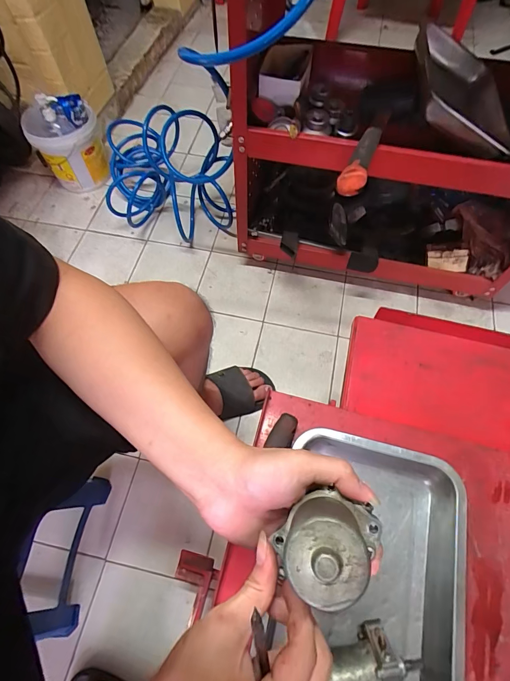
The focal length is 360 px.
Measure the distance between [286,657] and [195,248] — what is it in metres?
0.985

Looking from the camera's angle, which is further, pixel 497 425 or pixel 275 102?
pixel 275 102

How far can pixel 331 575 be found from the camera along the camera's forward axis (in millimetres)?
196

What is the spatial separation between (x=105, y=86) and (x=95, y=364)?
4.061 ft

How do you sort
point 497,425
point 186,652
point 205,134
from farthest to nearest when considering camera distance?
point 205,134 → point 497,425 → point 186,652

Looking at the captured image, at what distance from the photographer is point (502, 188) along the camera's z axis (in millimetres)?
672

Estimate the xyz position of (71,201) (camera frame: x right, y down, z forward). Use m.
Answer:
(-0.588, -0.445, 1.152)

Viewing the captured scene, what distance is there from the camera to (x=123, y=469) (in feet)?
2.581

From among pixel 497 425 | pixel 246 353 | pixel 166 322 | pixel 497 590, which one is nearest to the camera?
pixel 166 322

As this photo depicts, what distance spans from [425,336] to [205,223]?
75.6 centimetres

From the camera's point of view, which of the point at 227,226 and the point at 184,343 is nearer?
the point at 184,343

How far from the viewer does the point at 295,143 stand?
67.2 centimetres

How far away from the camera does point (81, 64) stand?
1.068 metres

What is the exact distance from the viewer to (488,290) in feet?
2.942

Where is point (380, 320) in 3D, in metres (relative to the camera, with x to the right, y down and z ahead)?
(0.209, -0.033, 0.596)

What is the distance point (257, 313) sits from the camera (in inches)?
38.14

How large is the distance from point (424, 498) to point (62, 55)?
140.3 cm

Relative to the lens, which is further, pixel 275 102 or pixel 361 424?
pixel 275 102

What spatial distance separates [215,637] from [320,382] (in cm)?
66.8

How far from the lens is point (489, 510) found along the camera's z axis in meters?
0.461

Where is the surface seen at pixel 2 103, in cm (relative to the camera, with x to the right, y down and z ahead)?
(-73.9, -69.2, 105.3)

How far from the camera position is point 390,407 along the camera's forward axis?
523 mm

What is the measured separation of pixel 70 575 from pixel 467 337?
2.769ft
